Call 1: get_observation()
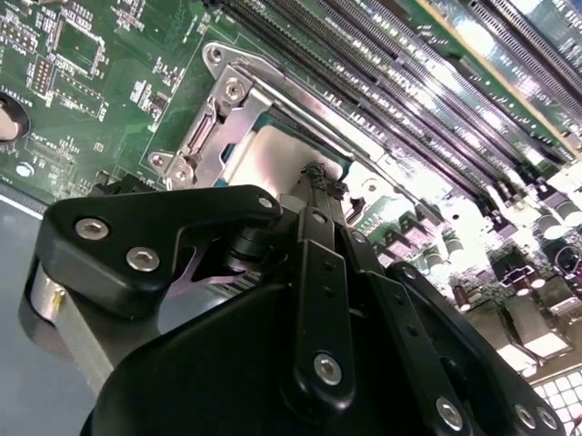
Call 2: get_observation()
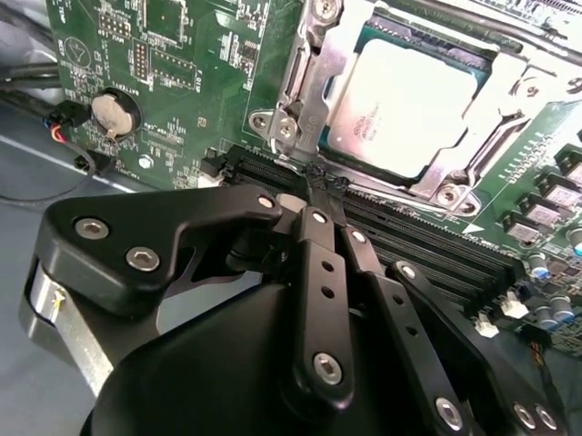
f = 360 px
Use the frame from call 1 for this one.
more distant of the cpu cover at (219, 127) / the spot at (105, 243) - the cpu cover at (219, 127)
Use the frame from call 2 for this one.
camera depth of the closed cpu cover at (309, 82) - 12.8 cm
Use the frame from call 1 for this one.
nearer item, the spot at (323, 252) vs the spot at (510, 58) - the spot at (323, 252)
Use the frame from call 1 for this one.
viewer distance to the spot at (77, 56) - 14.0 cm
